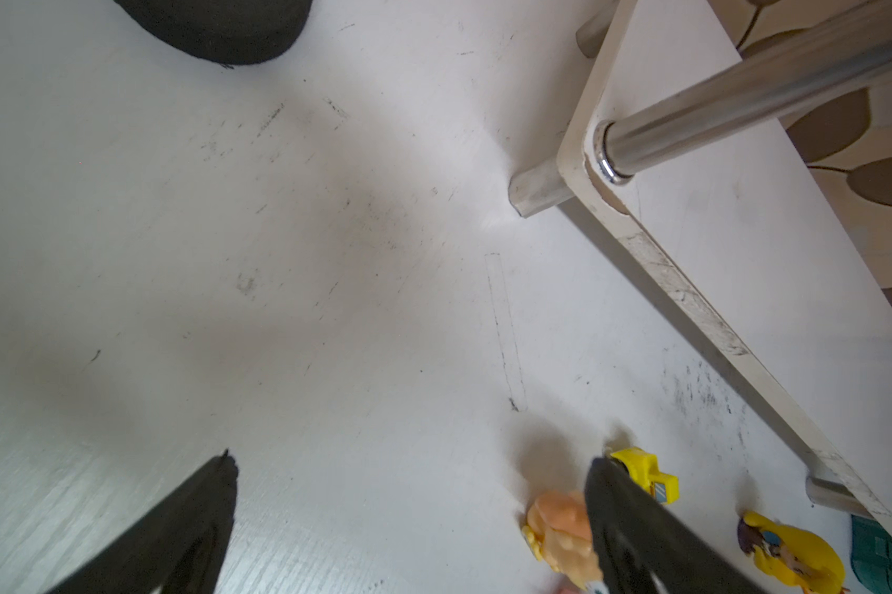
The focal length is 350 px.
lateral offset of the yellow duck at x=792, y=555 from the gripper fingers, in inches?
right by 12.3 inches
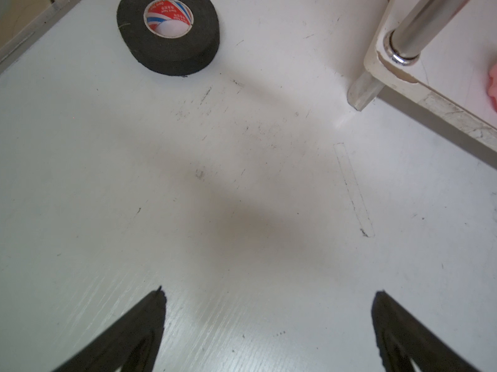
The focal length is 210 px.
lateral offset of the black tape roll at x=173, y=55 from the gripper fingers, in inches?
left by 3.3 inches
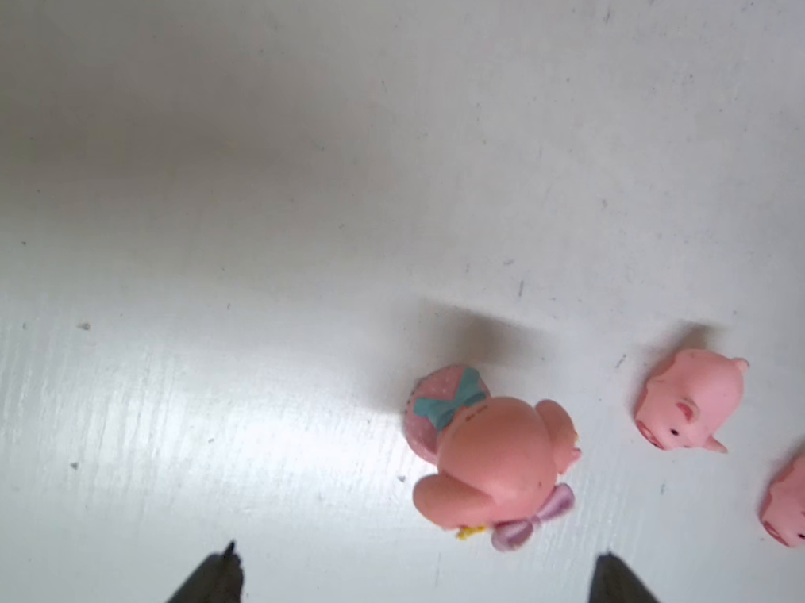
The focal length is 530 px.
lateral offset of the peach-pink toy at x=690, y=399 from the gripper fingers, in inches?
right by 4.4 inches
